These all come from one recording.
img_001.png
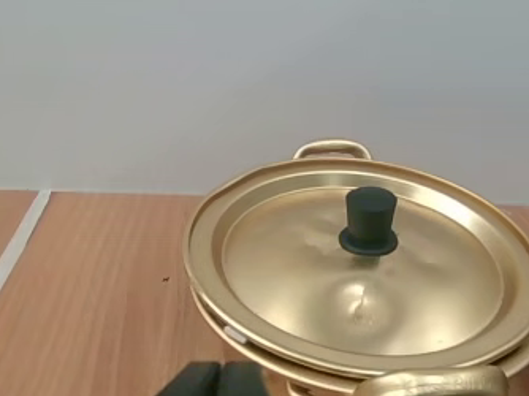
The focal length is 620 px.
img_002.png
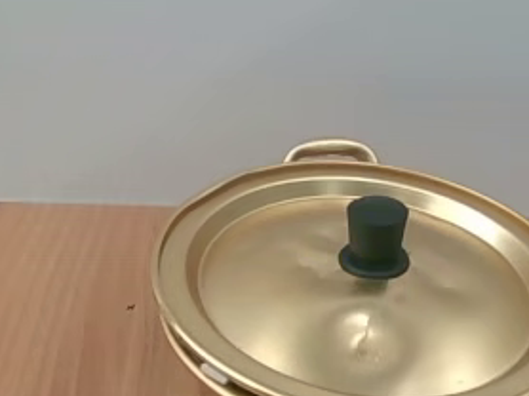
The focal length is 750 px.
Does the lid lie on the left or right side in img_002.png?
right
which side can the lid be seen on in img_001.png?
right
